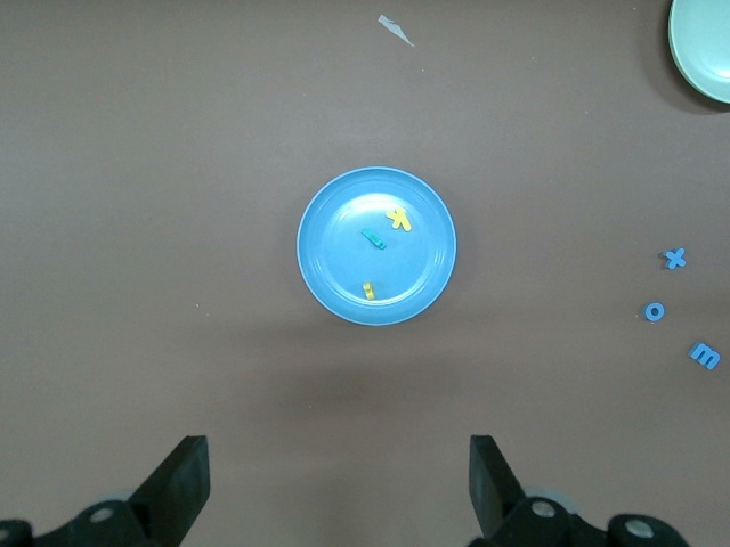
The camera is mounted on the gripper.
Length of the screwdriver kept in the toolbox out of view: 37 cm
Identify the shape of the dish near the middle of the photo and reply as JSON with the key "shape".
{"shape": "round"}

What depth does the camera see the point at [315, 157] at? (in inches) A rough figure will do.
22

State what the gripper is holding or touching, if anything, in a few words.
Nothing; it's empty.

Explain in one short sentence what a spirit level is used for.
A spirit level is used to check whether a surface is horizontal or vertical.

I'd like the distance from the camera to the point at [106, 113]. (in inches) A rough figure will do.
21

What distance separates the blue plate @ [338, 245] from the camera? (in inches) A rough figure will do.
22

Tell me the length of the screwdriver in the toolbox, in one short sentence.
The screwdriver in the toolbox is 37 cm long.

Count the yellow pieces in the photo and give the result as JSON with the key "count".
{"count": 2}

